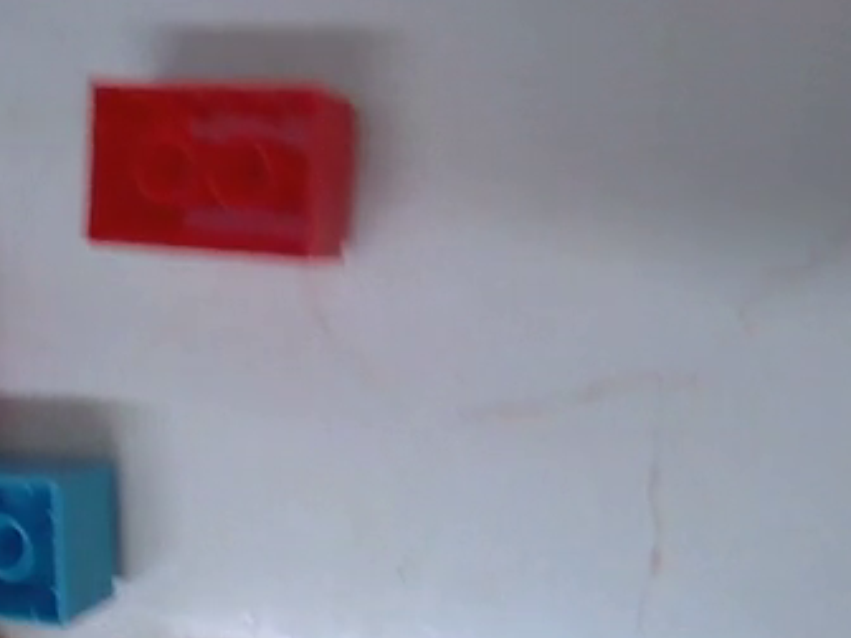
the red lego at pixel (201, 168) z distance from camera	7.4 inches.
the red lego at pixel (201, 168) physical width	1.2 inches.
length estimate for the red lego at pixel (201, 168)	2.0 inches.
